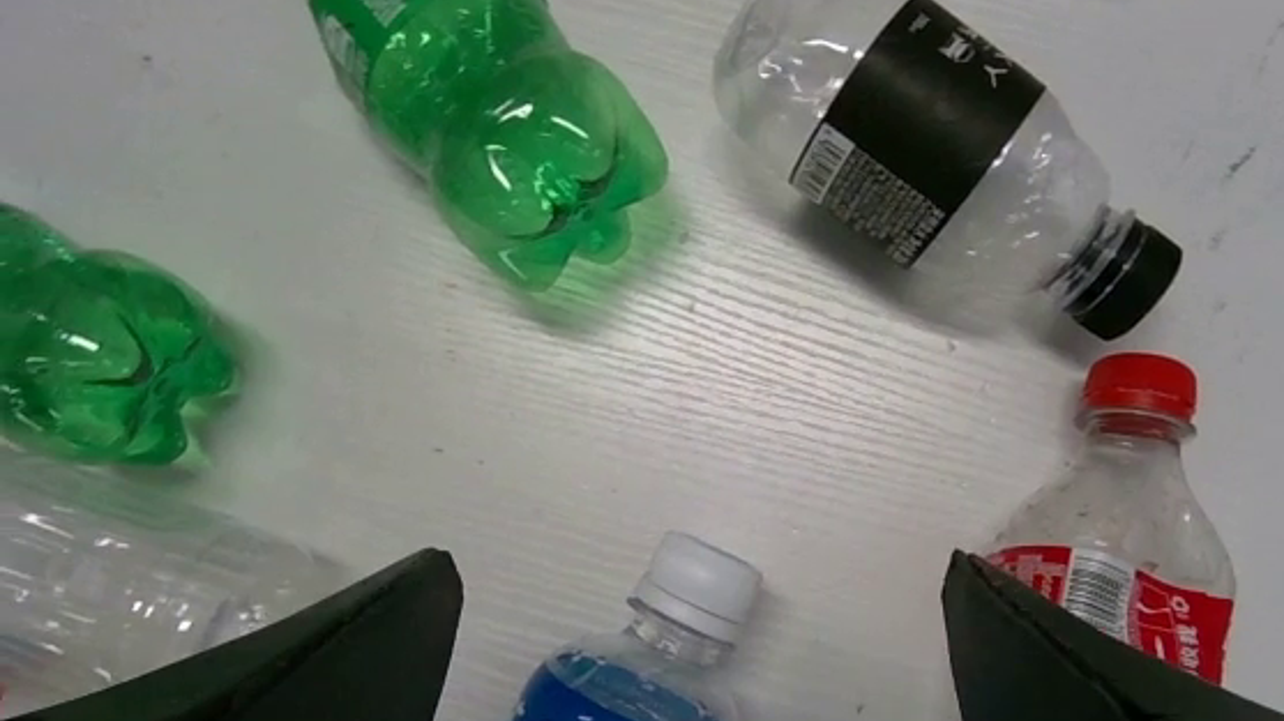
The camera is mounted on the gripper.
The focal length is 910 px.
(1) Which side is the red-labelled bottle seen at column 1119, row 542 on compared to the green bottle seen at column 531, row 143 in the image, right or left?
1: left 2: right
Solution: 2
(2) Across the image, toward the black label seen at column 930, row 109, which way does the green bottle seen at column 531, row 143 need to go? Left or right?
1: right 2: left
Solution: 1
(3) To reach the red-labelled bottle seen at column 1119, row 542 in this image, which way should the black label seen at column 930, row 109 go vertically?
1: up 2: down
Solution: 2
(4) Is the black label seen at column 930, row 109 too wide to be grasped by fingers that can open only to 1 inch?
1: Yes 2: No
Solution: 1
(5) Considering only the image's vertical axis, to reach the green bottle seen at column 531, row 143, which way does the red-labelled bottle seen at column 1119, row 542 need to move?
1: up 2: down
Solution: 1
